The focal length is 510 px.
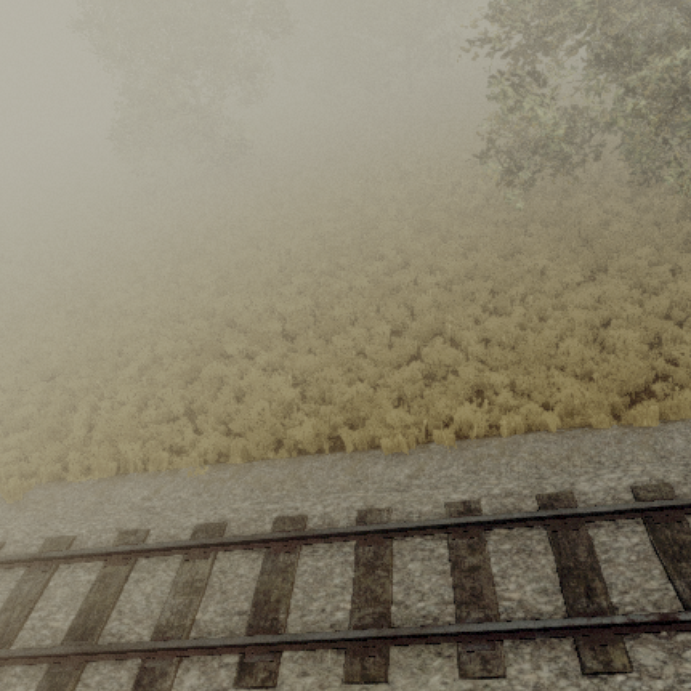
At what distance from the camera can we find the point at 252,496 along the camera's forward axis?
30.6ft

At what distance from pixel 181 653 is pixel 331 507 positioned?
111 inches

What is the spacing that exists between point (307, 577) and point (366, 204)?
17.3 meters

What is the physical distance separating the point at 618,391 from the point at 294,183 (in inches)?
802

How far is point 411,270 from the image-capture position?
51.7ft

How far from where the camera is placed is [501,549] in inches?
282

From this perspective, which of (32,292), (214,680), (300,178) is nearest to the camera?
(214,680)

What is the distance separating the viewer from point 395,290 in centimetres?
1560

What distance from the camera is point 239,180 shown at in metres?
29.9

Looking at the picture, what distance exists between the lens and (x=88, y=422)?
13247mm

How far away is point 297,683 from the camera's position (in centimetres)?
638

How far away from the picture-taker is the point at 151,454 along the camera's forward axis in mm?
10997

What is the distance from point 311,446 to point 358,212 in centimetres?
1342

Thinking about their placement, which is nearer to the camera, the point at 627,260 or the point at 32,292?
the point at 627,260

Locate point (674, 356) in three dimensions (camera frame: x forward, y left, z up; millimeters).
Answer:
(10206, -6841, -230)

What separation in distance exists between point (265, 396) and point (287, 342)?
266 cm

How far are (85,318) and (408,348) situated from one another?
1242 centimetres

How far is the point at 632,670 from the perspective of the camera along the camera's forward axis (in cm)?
553

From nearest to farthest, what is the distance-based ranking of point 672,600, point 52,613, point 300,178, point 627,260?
point 672,600
point 52,613
point 627,260
point 300,178

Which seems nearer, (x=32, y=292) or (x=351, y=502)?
(x=351, y=502)

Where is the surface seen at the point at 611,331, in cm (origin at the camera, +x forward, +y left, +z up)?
(1077, -580, 32)
